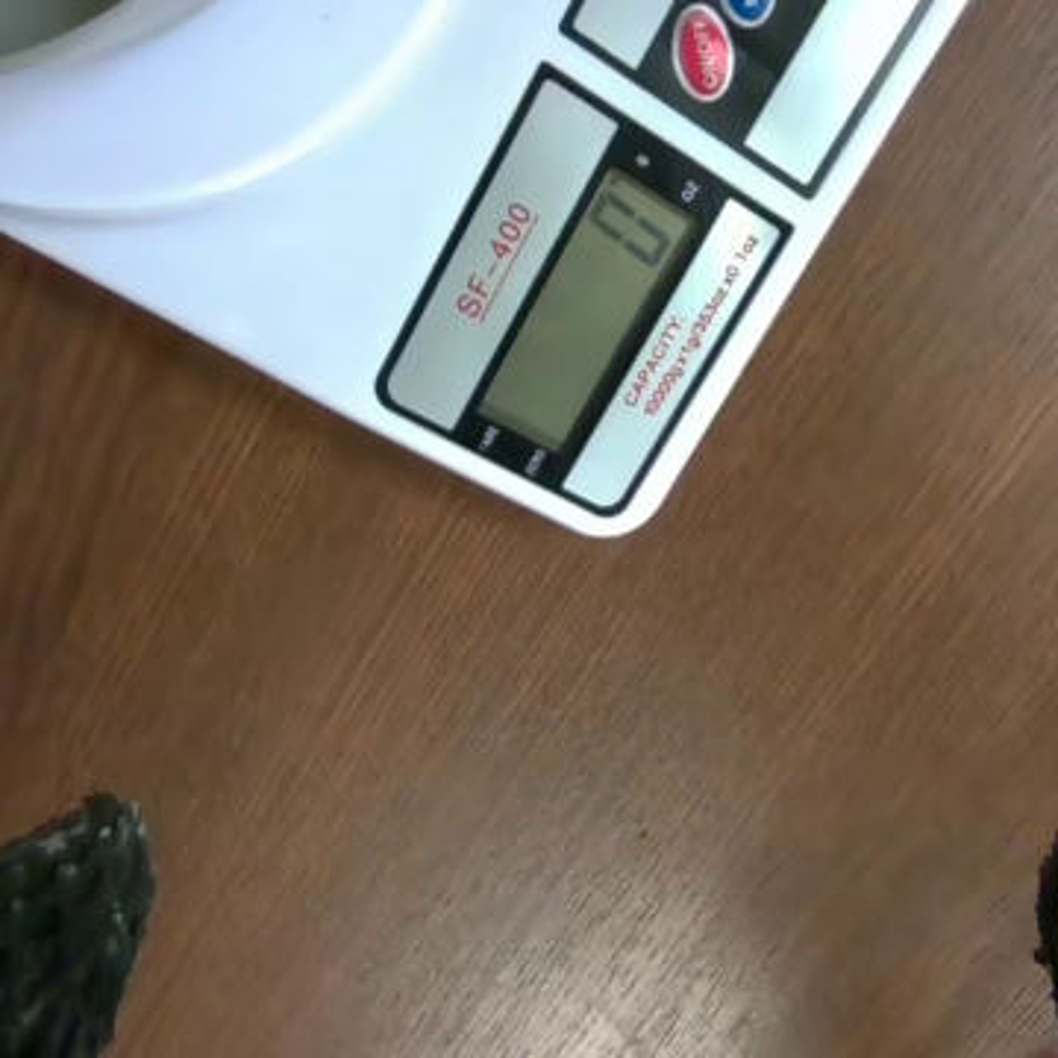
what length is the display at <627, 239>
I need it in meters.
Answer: 0.05 meters
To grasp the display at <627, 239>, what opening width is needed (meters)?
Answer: 0.02 meters
